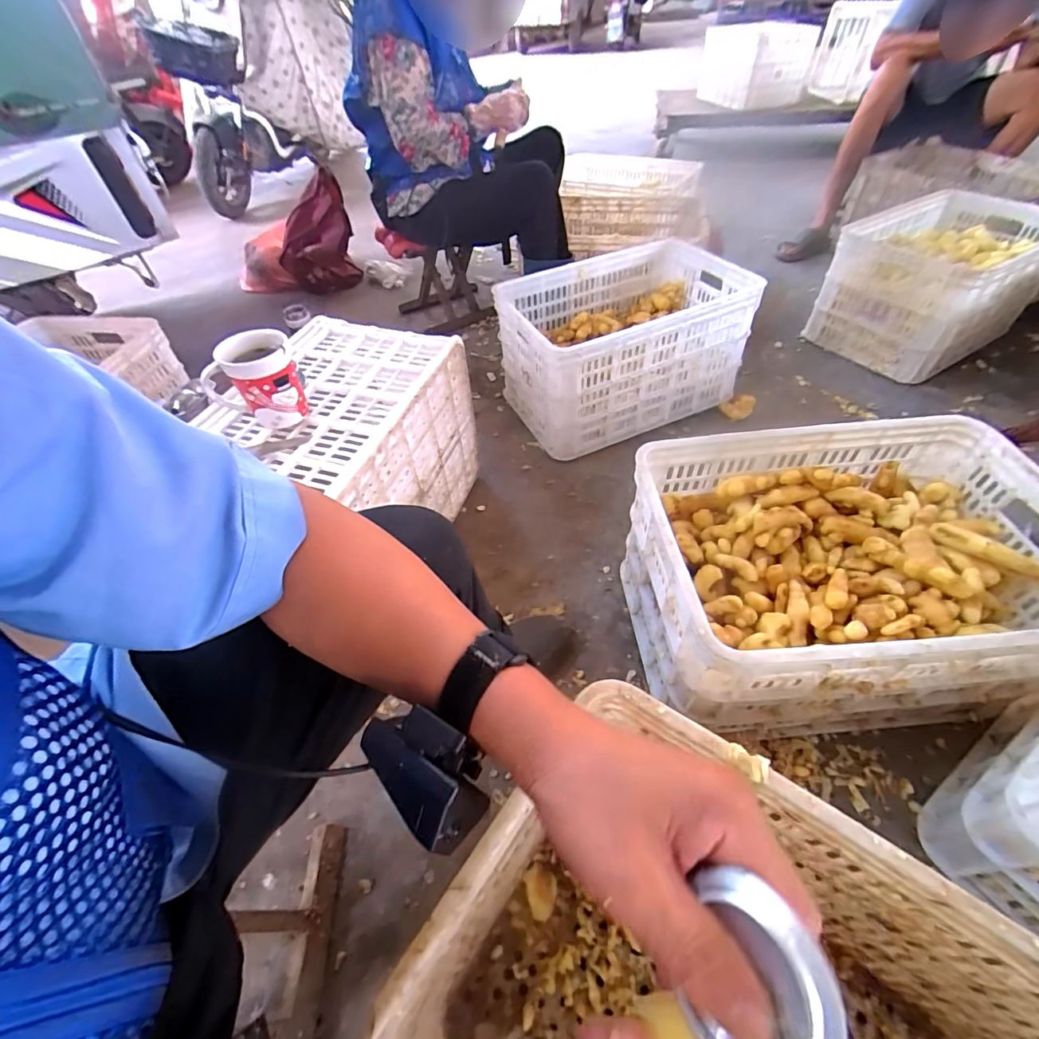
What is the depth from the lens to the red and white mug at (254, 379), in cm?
67.1
